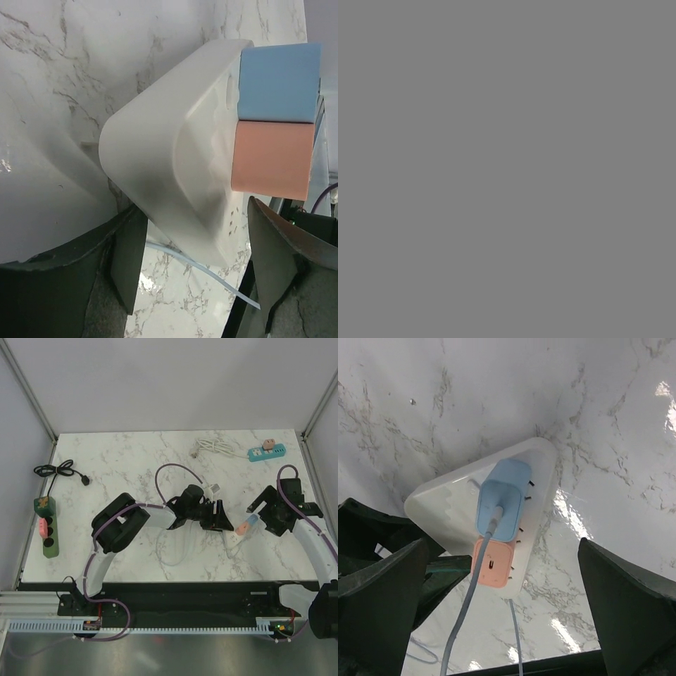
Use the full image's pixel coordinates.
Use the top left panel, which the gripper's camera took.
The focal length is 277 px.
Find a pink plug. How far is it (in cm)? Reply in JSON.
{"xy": [273, 158], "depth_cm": 15.2}
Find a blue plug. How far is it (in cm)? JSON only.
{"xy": [280, 81], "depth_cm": 14.8}
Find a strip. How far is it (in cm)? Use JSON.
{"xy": [167, 162], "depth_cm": 8.9}
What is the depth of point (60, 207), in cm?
11.4
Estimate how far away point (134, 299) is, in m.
0.116
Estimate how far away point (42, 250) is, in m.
0.109
